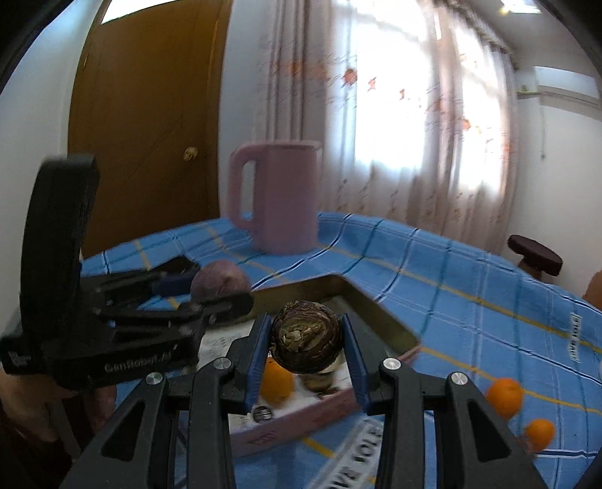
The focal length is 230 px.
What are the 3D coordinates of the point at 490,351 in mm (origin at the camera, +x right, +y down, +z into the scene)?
(238, 129, 196)

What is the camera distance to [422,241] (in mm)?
395

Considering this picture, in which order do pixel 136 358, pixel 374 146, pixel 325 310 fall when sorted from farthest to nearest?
pixel 374 146
pixel 325 310
pixel 136 358

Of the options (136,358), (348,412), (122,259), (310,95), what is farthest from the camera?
(310,95)

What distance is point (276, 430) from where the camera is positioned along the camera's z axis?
114 mm

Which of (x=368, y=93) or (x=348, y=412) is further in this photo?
(x=368, y=93)

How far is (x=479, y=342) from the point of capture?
21.3 centimetres

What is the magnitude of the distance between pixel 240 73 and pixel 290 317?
1097 millimetres

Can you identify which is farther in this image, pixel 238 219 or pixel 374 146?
pixel 374 146

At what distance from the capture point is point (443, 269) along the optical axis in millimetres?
348

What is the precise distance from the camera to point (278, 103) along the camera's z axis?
2.840ft

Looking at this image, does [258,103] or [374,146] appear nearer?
[258,103]

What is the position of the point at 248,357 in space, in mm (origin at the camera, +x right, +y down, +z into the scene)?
(-20, 41, 77)

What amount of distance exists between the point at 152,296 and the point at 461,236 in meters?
1.93

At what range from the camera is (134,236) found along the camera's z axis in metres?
0.90

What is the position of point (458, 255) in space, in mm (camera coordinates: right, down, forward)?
(281, 16, 347)

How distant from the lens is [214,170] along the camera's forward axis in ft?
3.29

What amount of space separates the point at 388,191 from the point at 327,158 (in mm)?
410

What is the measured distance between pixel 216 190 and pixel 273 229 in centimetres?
73.8

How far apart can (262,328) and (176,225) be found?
1.09m

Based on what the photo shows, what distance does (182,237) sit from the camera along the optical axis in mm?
434

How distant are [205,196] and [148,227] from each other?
1.048 feet

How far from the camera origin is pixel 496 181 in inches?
57.00
